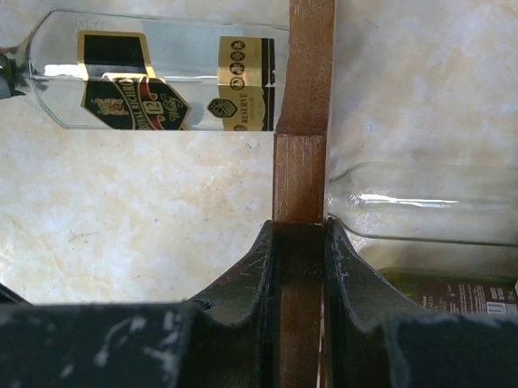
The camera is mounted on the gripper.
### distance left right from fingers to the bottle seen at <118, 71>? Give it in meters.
That's 0.122m left.

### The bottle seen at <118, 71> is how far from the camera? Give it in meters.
Estimated at 0.247m.

